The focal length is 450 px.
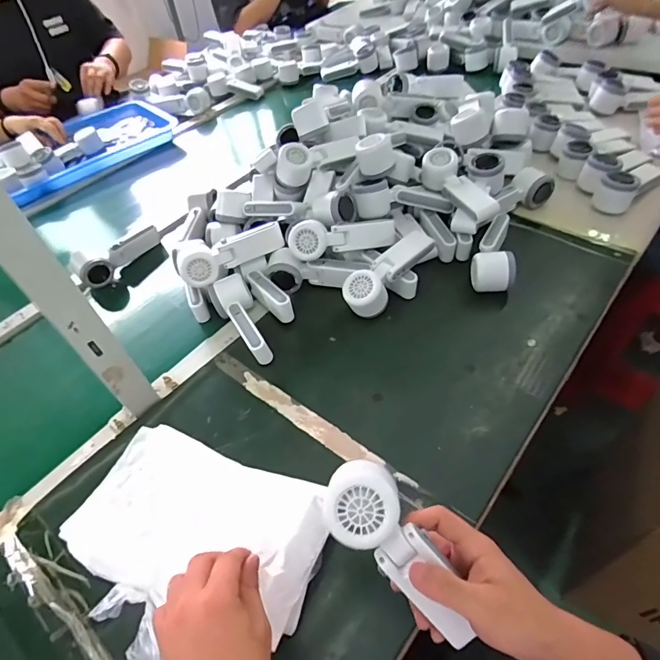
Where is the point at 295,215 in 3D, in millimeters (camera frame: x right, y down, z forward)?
(-61, -197, 770)

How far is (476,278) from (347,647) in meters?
0.498

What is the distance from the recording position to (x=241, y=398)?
23.52 inches

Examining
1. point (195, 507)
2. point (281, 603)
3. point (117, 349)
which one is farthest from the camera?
point (117, 349)

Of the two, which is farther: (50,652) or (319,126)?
(319,126)

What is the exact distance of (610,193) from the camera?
2.488ft

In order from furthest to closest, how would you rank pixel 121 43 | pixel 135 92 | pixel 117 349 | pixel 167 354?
pixel 121 43
pixel 135 92
pixel 167 354
pixel 117 349

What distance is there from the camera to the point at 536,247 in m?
0.742

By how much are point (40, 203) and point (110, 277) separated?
1.391ft

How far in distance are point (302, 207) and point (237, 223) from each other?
11.9 centimetres

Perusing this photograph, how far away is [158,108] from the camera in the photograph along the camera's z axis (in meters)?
1.272

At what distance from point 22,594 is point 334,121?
0.815m

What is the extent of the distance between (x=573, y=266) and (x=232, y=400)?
56.1cm

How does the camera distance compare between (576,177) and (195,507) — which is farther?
(576,177)

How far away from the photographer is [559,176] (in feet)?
2.825

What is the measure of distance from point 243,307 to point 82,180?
0.724m

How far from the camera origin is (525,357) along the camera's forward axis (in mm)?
597

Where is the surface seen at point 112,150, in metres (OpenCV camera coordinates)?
(-0.569, -0.467, 1.162)

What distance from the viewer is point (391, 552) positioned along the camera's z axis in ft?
1.134

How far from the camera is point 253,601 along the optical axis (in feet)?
1.128

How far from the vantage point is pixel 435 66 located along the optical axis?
123.8cm

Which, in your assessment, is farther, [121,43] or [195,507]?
[121,43]

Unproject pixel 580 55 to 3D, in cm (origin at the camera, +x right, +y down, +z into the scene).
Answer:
(62.9, -69.1, 113.5)
